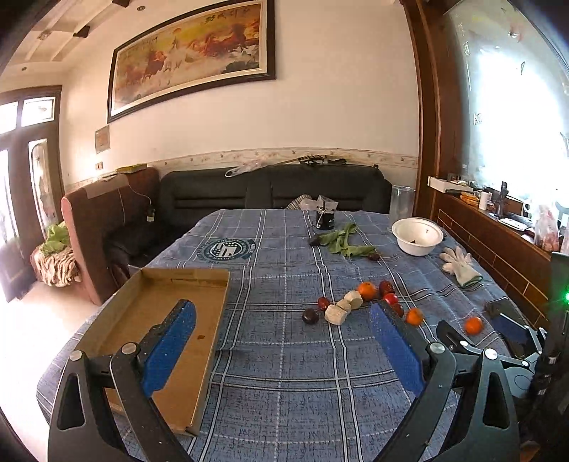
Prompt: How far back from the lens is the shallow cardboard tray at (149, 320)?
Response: about 0.30 meters

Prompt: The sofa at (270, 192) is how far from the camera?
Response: about 1.48 meters

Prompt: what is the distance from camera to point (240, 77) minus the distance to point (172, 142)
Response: about -0.29 meters

